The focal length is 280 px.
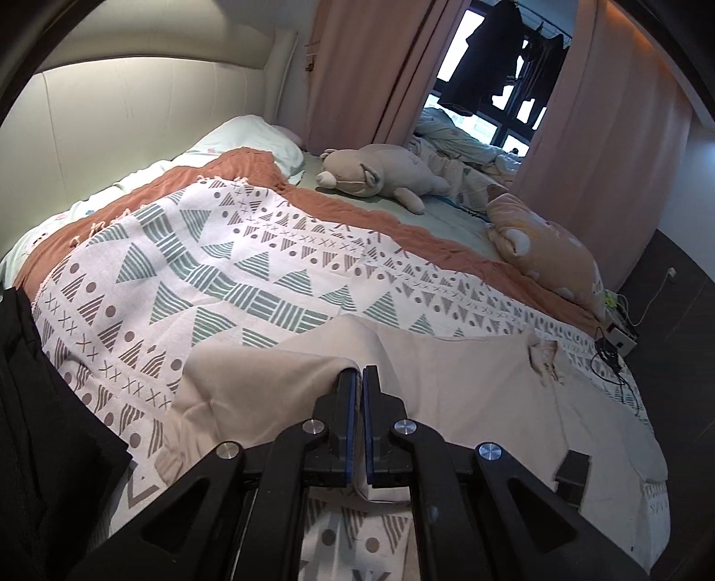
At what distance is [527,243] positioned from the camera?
2.630 ft

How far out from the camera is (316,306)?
16.70 inches

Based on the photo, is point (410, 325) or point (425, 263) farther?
point (425, 263)

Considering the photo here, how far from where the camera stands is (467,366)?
41.3 cm

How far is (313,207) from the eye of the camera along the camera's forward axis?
68.8cm

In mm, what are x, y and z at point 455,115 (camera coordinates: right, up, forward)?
(722, 1345, 1558)

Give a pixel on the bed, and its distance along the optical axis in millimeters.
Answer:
(276,250), 494 millimeters

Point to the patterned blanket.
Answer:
[214,268]

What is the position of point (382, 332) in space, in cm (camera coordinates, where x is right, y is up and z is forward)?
(4.3, -4.6, 42.7)

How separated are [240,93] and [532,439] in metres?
1.326

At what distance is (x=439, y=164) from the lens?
1.230 metres

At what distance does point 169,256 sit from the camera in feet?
1.156

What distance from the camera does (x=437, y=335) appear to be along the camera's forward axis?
464 mm

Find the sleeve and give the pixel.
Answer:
[268,379]

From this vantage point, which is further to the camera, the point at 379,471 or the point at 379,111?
the point at 379,111

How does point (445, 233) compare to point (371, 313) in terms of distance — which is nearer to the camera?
point (371, 313)

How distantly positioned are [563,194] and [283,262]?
1451mm

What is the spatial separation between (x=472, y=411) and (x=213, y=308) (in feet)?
1.290

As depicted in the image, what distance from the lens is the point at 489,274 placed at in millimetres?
724

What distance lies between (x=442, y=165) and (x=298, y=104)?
2.566ft
